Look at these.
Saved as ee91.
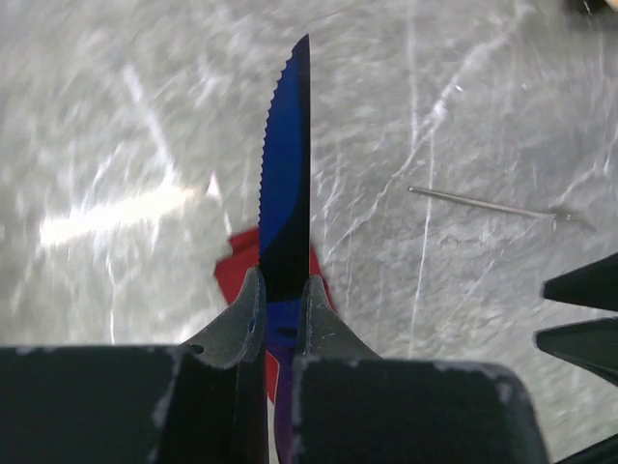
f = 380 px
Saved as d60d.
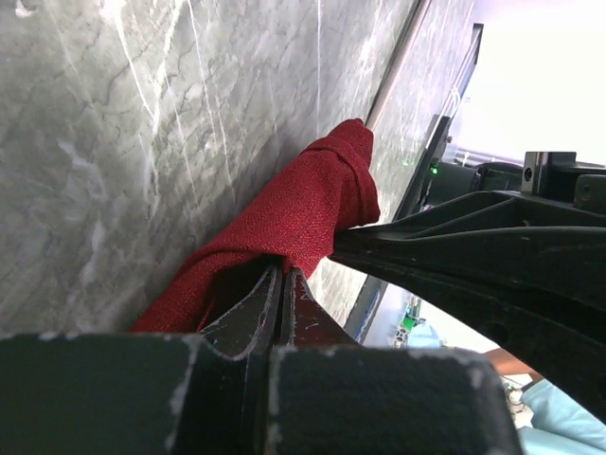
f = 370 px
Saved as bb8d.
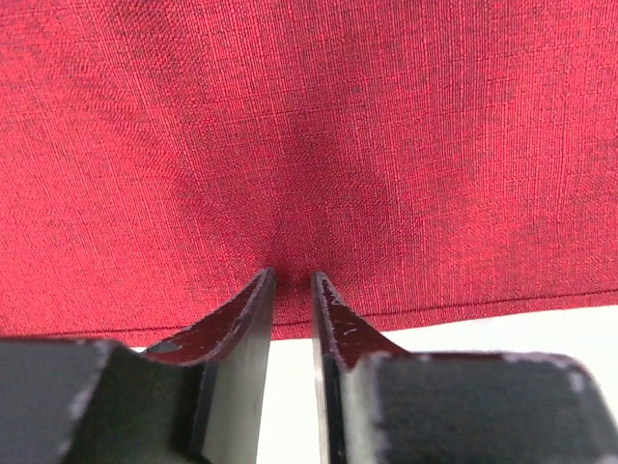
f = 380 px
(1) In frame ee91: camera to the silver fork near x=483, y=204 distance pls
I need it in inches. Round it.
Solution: ~15 inches
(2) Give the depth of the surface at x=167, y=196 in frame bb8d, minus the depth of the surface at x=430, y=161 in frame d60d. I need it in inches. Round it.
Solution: -14 inches
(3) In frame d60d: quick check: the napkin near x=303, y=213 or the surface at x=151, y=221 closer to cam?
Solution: the surface at x=151, y=221
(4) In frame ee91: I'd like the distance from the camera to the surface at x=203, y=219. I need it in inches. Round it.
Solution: ~13 inches
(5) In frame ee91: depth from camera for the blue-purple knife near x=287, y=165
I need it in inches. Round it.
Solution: ~5 inches
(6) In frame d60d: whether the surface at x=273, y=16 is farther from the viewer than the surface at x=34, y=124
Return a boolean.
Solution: true
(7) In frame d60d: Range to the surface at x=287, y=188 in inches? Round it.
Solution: ~6 inches
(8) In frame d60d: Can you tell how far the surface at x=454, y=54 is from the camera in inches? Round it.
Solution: ~19 inches
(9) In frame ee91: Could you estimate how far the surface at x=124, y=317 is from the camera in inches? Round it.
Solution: ~13 inches
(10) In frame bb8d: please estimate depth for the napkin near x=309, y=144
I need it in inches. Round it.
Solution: ~5 inches
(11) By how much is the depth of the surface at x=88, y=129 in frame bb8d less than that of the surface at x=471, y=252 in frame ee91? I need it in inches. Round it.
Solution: 11 inches
